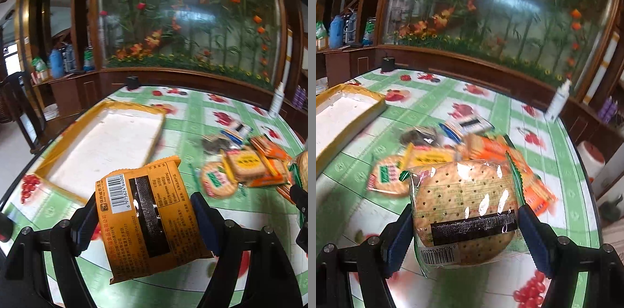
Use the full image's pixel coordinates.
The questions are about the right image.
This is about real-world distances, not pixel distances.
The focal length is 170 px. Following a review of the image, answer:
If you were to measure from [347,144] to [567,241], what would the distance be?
1.197 ft

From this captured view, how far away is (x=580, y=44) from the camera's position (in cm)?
92.3

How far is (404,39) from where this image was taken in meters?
1.102

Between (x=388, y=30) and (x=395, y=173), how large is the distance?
5.048 feet

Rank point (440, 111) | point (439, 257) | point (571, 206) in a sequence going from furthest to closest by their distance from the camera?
point (440, 111)
point (571, 206)
point (439, 257)

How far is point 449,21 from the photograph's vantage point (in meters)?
0.987

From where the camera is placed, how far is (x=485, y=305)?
14.5cm

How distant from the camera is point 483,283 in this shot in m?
0.169

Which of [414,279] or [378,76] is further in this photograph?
[378,76]

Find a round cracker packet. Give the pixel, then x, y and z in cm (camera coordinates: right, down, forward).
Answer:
(462, 200), at (-0.4, 2.8, 10.0)

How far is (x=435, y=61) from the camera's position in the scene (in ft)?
3.847

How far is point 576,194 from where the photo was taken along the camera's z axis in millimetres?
324

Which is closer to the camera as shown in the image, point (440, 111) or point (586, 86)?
point (440, 111)

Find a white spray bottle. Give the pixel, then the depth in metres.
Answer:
(558, 102), 0.513 metres

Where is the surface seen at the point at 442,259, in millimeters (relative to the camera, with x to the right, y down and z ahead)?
(-17, 63, 87)

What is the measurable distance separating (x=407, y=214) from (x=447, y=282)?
0.137 metres

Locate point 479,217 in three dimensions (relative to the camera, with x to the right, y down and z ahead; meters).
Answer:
(0.006, 0.039, 0.097)

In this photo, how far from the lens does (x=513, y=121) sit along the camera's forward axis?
486 mm

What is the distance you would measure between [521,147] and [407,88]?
39.4cm
